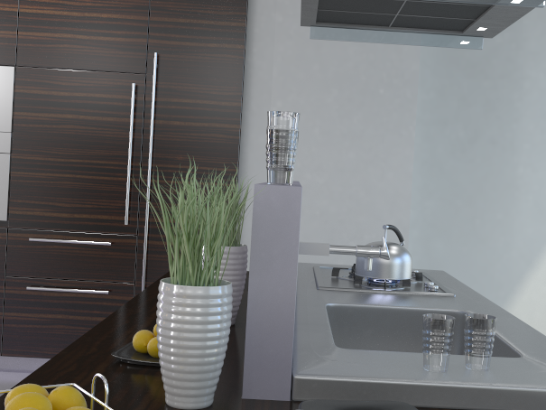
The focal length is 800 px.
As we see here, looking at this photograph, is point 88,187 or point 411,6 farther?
point 88,187

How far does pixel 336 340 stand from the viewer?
2.67 metres

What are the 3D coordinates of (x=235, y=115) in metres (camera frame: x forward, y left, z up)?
(4.99, 0.23, 0.56)

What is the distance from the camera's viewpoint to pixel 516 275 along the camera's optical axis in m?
5.89

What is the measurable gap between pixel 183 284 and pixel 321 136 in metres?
3.54

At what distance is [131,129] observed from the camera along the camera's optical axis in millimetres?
4963

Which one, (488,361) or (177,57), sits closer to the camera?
(488,361)

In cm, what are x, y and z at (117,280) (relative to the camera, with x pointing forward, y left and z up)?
(505, 96, -47)

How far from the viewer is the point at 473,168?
5.87 metres

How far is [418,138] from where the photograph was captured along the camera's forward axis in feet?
19.3

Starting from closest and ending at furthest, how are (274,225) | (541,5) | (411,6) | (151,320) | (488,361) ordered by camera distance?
(274,225), (488,361), (151,320), (541,5), (411,6)

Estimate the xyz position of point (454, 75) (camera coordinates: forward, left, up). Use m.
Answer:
(5.85, -1.34, 0.96)

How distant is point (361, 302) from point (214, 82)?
8.55ft

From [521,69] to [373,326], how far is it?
3780 mm

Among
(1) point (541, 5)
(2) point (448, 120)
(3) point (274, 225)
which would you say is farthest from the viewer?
(2) point (448, 120)

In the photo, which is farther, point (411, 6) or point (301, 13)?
point (301, 13)

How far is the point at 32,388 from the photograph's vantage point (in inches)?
44.9

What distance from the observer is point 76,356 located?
198 cm

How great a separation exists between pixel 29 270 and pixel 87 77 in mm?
1251

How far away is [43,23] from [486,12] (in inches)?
115

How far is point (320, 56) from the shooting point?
16.5 ft

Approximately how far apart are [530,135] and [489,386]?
4.53m

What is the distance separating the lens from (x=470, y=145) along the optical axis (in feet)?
19.3
